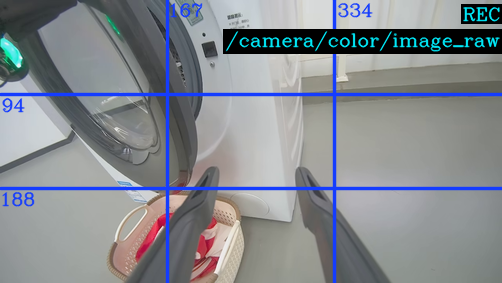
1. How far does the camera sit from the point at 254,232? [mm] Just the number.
576
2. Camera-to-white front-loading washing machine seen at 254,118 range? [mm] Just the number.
361
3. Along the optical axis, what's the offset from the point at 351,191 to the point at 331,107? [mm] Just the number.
463
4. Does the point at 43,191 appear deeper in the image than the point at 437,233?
yep
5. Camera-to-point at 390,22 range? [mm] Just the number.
962
